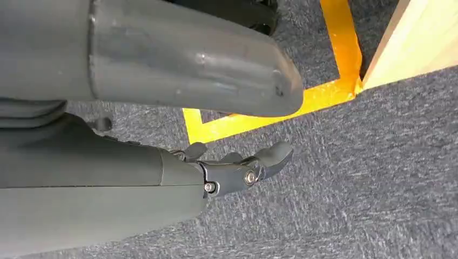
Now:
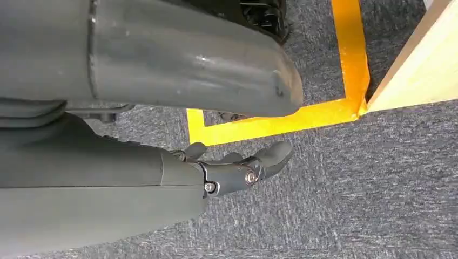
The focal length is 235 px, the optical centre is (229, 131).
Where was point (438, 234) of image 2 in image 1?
[446, 202]
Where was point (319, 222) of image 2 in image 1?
[327, 205]
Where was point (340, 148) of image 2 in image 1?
[340, 128]
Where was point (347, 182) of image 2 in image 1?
[350, 162]
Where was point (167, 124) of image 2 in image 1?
[164, 125]
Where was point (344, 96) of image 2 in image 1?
[338, 77]
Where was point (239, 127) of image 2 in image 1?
[237, 120]
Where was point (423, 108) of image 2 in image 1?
[417, 79]
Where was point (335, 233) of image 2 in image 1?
[344, 214]
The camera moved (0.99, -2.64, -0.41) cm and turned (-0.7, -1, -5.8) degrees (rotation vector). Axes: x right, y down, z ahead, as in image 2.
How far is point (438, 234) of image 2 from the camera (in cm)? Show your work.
Same point in image 1: (446, 202)
Lens distortion: small
Without the rotation = (446, 202) rotated by (0.7, 1, 5.8) degrees = (444, 222)
Disparity in y = 222 - 234 = -12 px
Pixels from centre = 222 - 131 = 91 px
Depth = (focal length × move down - pixels from centre × move ahead) / disparity = (235 × (-2.64) - 91 × (-0.41)) / (-12) = (-620.4 - (-37.31)) / (-12) = -583.09 / (-12) = 48.6 cm
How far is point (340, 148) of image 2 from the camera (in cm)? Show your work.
Same point in image 1: (340, 128)
Lens distortion: small
Without the rotation = (340, 128) rotated by (0.7, 1, 5.8) degrees = (345, 137)
Disparity in y = 137 - 148 = -11 px
Pixels from centre = 137 - 131 = 6 px
Depth = (focal length × move down - pixels from centre × move ahead) / disparity = (235 × (-2.64) - 6 × (-0.41)) / (-11) = (-620.4 - (-2.46)) / (-11) = -617.94 / (-11) = 56.2 cm
